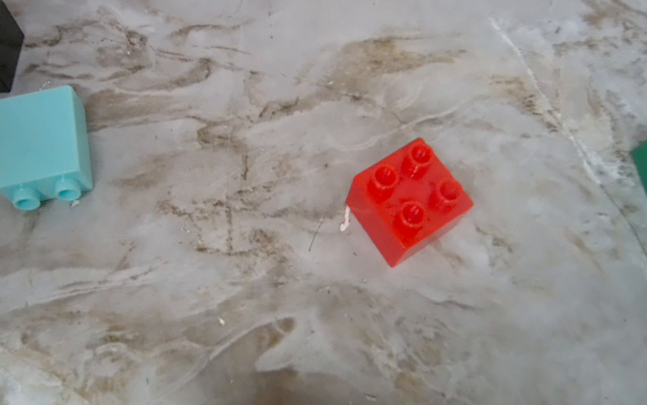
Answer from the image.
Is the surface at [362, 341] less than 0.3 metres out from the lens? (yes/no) yes
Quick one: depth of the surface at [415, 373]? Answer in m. roughly 0.161 metres
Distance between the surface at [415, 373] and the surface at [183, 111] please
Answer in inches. roughly 5.4 inches
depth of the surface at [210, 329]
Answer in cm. roughly 15.8 centimetres
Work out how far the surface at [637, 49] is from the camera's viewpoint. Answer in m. roughly 0.236 metres
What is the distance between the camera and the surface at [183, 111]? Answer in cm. roughly 19.5 centimetres
